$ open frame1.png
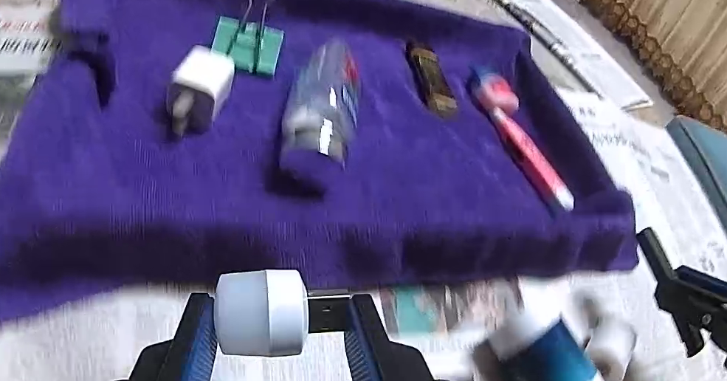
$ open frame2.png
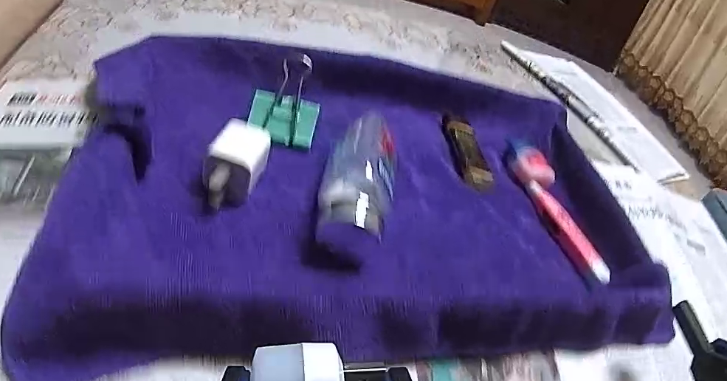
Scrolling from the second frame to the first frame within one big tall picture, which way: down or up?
Down
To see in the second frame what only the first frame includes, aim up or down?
Down
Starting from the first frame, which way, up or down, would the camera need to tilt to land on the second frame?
Up
